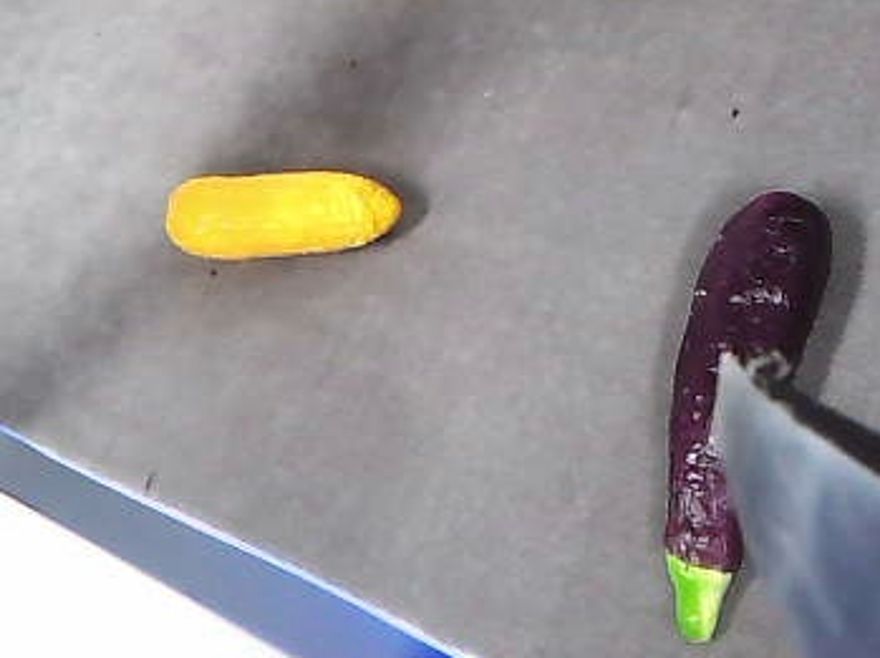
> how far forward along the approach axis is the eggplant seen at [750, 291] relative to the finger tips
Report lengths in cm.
26.9 cm
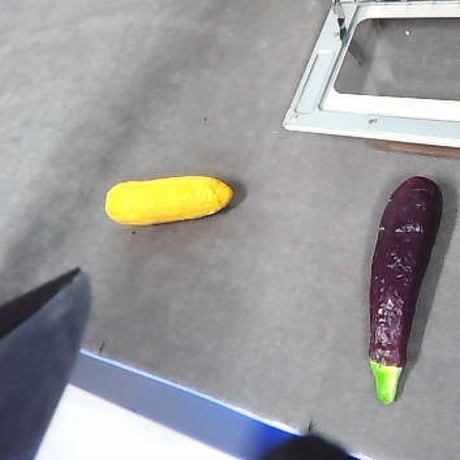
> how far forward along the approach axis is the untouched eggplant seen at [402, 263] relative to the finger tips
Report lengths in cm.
26.6 cm
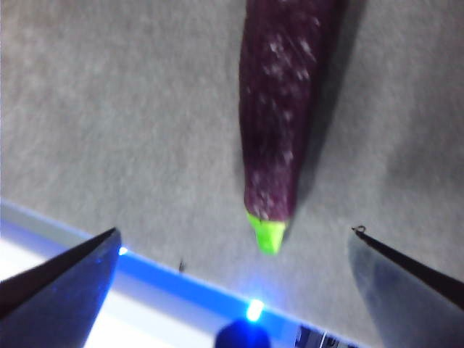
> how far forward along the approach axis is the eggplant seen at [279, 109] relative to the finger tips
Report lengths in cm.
3.0 cm
